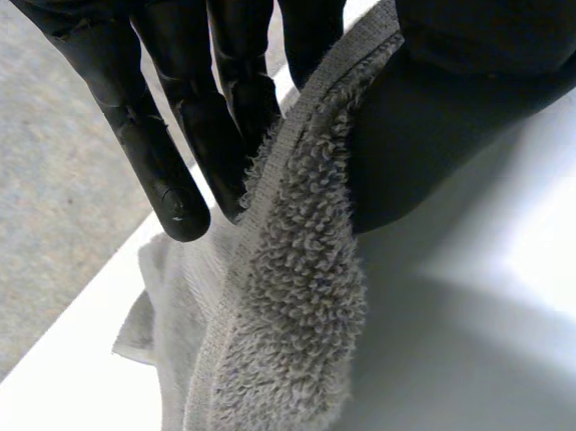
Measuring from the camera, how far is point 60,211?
1.931ft

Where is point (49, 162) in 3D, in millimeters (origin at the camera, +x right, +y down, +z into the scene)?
(-344, -76, 575)

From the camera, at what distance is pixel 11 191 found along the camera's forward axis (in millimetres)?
556

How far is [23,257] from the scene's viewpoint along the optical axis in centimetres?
57.3

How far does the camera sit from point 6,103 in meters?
0.542

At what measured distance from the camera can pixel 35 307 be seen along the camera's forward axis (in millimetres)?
588

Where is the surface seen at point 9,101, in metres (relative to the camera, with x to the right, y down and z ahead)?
(-0.377, -0.155, 0.543)

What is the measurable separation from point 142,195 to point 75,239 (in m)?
0.119

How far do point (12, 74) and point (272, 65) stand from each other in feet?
1.307

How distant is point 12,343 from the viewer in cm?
57.9

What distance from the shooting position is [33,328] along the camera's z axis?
59.0 centimetres

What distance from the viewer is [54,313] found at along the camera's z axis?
0.600m

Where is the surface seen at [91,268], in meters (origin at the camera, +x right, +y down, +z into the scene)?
(-0.307, 0.084, 0.618)

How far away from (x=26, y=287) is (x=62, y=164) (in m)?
0.189

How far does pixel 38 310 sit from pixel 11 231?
0.125 metres

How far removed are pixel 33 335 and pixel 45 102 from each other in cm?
34.5

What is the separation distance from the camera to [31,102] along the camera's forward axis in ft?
1.823

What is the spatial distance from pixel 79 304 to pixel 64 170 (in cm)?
19.9
